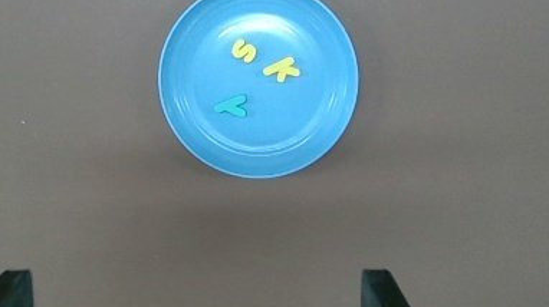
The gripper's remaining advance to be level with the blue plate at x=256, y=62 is 0.408m.
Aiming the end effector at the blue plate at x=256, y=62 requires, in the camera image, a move up.
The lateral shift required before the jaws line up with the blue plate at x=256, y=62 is 0.032m to the right.
